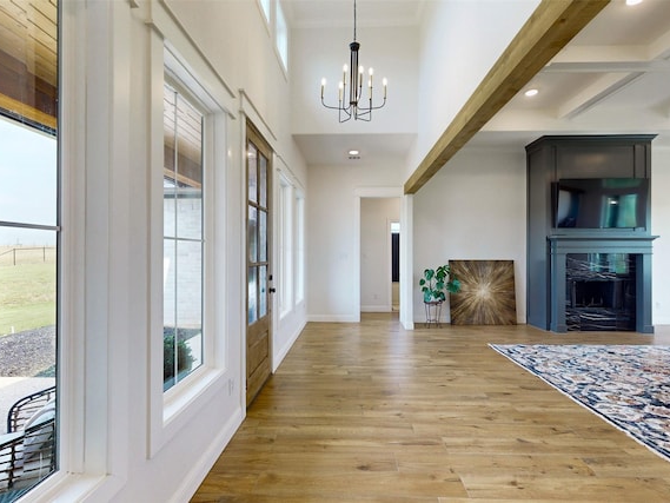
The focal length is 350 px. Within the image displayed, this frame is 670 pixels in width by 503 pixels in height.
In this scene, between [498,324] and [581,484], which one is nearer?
[581,484]

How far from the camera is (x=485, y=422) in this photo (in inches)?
100

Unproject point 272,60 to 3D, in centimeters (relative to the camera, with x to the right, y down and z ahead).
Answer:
(-67, -205, 373)

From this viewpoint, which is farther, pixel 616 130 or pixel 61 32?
pixel 616 130

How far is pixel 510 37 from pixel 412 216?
13.9 feet

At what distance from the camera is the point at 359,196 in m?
6.32

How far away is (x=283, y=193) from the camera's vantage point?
4.97m

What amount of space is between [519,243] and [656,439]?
4.37 metres

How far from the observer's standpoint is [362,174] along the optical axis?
634 cm

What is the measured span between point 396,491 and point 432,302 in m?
4.50

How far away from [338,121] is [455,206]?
2.84 meters

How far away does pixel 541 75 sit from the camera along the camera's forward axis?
3.83 metres

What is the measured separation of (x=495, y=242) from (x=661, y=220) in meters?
2.86

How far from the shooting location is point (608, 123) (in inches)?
191

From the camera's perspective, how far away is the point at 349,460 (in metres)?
2.10

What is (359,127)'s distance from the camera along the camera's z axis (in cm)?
481

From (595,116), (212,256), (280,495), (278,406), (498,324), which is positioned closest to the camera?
(280,495)

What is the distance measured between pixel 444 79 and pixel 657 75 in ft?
8.75

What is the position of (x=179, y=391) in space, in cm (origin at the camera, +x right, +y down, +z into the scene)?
(-82, 74, 186)

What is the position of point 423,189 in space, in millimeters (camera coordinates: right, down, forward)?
(1662, -1175, 6460)

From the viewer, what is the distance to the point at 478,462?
207cm

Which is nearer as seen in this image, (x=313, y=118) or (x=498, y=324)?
(x=313, y=118)

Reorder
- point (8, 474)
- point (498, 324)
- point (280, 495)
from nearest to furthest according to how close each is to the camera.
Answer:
point (8, 474), point (280, 495), point (498, 324)
